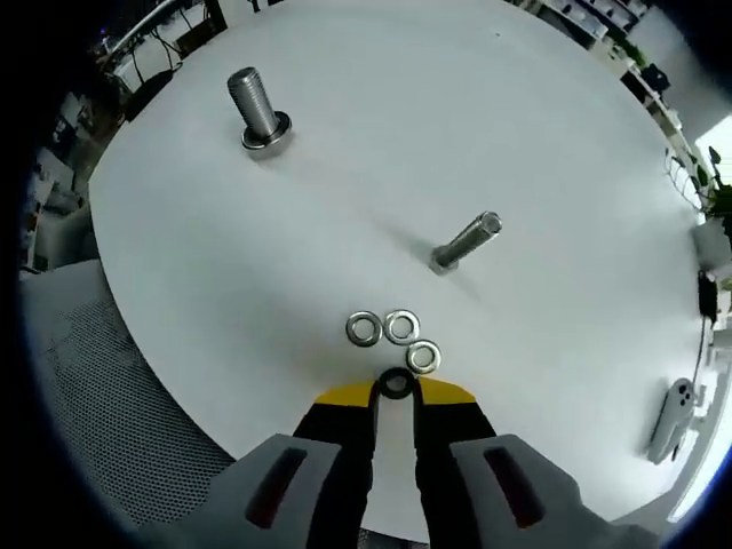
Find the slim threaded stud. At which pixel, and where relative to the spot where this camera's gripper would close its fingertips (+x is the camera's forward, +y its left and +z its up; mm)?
(466, 241), offset (-32, -22, 69)

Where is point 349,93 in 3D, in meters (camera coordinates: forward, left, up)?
(0.157, 0.030, 0.149)

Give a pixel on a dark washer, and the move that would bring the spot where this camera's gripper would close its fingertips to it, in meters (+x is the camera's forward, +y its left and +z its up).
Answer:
(396, 383), offset (-0.006, 0.005, -0.004)

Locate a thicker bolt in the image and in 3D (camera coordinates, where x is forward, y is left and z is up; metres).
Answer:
(254,109), at (0.101, 0.076, 0.097)

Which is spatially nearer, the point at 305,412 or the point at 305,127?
the point at 305,412

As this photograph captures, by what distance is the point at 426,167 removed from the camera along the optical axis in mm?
147

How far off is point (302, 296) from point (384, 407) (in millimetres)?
77

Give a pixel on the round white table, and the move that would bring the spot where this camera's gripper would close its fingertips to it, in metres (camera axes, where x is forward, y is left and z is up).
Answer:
[549, 172], offset (0.028, -0.127, 0.141)

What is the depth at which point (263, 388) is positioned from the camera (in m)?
0.117

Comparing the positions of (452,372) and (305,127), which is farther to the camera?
(305,127)

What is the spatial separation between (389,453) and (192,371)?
13.8cm

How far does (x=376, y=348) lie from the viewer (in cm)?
12.6

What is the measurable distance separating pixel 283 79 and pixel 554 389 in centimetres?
34.6

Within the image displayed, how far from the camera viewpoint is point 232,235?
13.2cm

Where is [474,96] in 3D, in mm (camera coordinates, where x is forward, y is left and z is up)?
(166, -81, 162)

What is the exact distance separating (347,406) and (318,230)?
0.096 metres

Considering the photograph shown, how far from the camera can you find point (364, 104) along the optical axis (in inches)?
6.10

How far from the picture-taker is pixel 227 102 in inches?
6.03

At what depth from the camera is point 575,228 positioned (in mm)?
148

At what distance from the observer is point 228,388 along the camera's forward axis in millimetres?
115
